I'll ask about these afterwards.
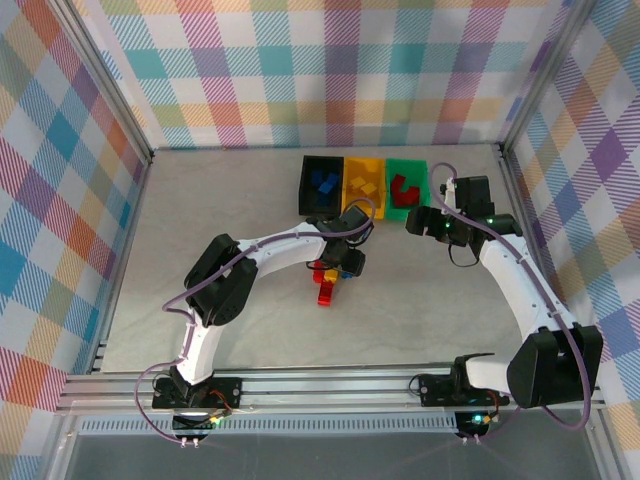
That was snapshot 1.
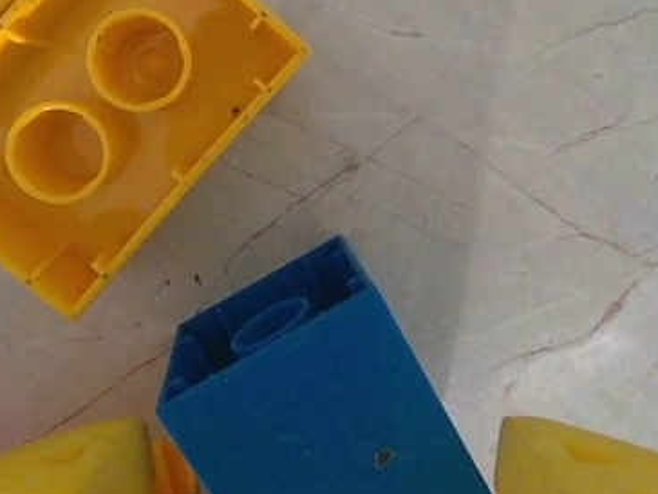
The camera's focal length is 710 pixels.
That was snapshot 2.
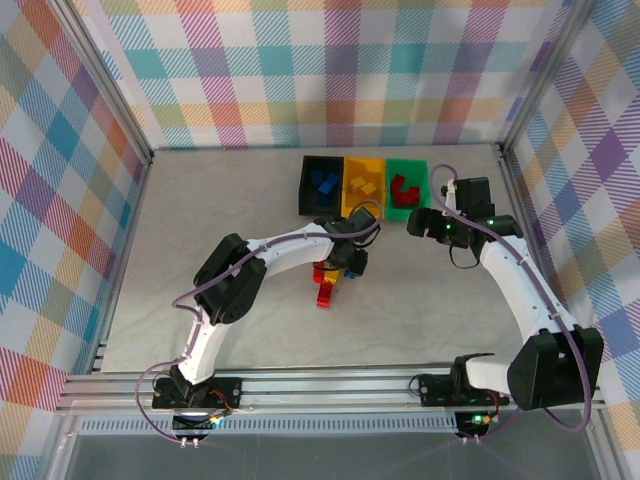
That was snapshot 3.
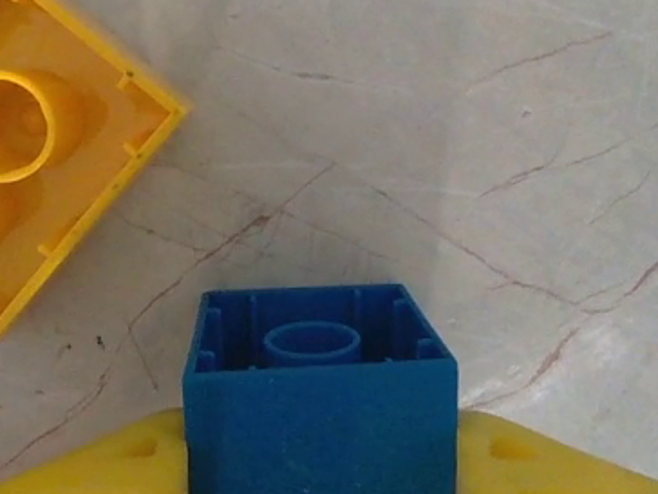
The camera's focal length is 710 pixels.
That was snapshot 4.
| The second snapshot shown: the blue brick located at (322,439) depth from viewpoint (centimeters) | 9.1 |
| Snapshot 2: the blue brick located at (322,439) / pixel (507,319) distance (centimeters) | 4.9 |
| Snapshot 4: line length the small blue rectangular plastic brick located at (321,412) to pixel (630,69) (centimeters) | 7.4 |
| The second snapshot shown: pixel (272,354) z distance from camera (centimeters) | 8.8 |
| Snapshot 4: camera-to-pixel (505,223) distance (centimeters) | 11.5 |
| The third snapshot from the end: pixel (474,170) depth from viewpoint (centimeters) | 12.0 |
